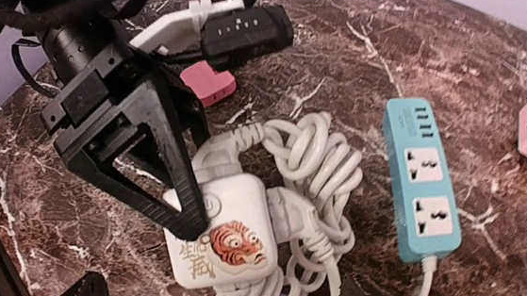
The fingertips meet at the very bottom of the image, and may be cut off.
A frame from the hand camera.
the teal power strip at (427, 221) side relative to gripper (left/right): Right
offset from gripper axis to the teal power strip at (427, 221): Right: 16.4 cm and down: 7.3 cm
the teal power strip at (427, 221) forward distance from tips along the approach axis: 10.4 cm
